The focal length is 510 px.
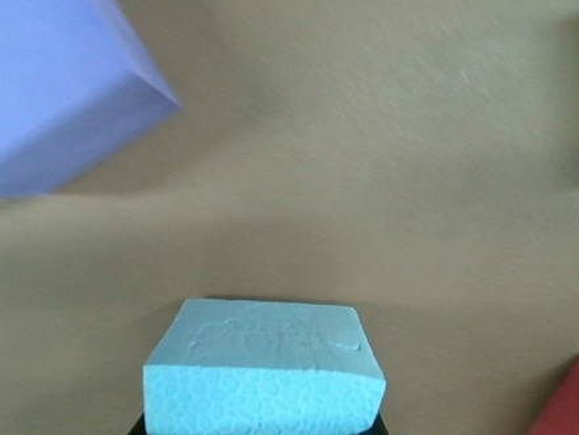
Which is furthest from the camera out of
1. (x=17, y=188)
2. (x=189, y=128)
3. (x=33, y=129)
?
(x=189, y=128)

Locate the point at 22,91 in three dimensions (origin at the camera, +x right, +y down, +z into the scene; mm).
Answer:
(-64, -30, 122)

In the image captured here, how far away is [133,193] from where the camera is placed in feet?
0.60

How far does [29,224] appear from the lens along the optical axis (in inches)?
7.21

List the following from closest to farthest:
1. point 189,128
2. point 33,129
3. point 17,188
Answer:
1. point 33,129
2. point 17,188
3. point 189,128

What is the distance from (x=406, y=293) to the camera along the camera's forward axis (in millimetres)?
188

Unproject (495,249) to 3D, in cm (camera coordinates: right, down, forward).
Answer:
(7.7, 1.2, 18.7)

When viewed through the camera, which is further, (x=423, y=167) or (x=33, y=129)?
(x=423, y=167)

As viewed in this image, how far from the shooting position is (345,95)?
18.2 centimetres

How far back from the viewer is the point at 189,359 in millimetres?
128

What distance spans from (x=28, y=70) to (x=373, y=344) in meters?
0.14

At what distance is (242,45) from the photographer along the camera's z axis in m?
0.18

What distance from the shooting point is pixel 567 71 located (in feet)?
0.59

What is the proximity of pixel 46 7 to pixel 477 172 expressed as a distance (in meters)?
0.14

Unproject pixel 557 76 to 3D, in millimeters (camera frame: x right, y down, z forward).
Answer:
(97, -51, 181)

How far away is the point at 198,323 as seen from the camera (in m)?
0.15

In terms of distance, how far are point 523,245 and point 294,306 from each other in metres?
0.09

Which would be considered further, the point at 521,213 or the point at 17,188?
the point at 521,213

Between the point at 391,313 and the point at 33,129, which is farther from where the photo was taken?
the point at 391,313

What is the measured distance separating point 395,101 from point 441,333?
87mm

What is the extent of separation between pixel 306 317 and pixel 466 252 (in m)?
0.07

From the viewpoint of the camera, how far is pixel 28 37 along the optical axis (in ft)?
0.40
